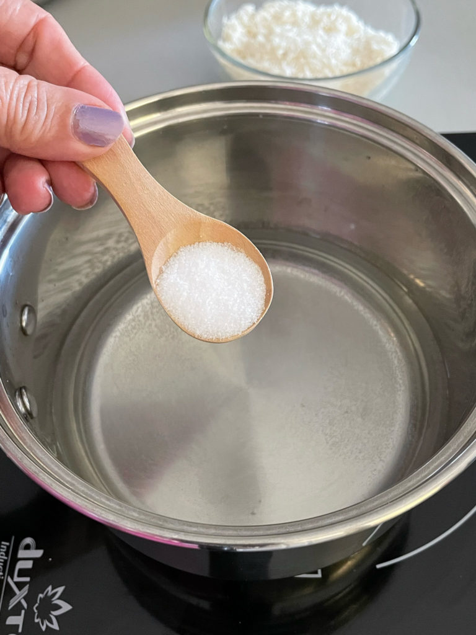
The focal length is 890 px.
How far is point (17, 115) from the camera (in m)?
0.218
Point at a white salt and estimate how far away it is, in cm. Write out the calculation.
Position in the image: (211, 290)
Endpoints: (160, 272), (263, 308)
Apparent span = sqrt((263 - 160)^2 + (308 - 272)^2) = 109 px
Actual span ≈ 3.0 cm
Distance from the camera = focal length * actual span / apparent span = 890 * 3.0 / 109 = 24.5 cm
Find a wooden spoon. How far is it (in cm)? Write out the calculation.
Position in the image: (164, 218)
Endpoints: (96, 157), (267, 308)
Apparent span = sqrt((267 - 96)^2 + (308 - 157)^2) = 228 px
Actual span ≈ 6.2 cm
Distance from the camera = focal length * actual span / apparent span = 890 * 6.2 / 228 = 24.2 cm
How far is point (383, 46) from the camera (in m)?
0.307
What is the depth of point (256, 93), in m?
0.267
